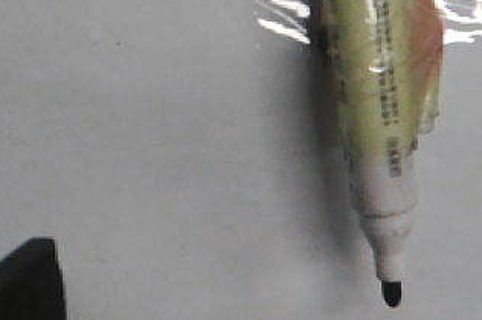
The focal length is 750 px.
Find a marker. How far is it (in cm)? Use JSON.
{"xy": [383, 29], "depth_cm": 16.9}
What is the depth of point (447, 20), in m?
0.198
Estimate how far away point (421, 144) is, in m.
0.203
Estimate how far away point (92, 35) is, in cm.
18.5
